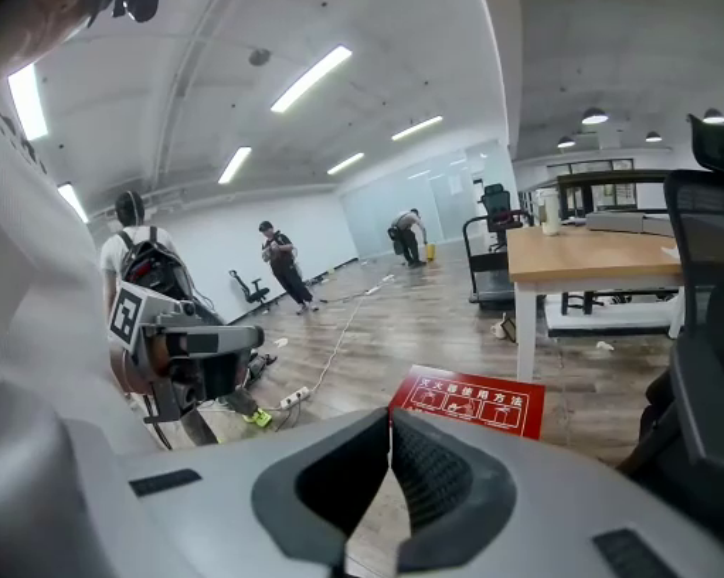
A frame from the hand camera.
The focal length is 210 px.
1. The spot at pixel (x=401, y=292) or the spot at pixel (x=381, y=173), which one's closer?
The spot at pixel (x=401, y=292), it seems.
2. Distance of the spot at pixel (x=251, y=225) from the lens (feet)? Round it.
The spot at pixel (x=251, y=225) sits about 17 feet away.
3. From this vantage point, how far off is the spot at pixel (x=534, y=230) (feet)? Round it.
3 feet.
4. distance the spot at pixel (x=401, y=292) and the spot at pixel (x=302, y=393)
[feet] Round it.
About 6 feet apart.
5. Based on this photo, what's the distance between the spot at pixel (x=332, y=327) and the spot at pixel (x=381, y=173) (feet)? Round it.
About 17 feet apart.
6. Looking at this photo, what's the depth of the spot at pixel (x=302, y=393) (feet)? Round it.
It's 5 feet away.
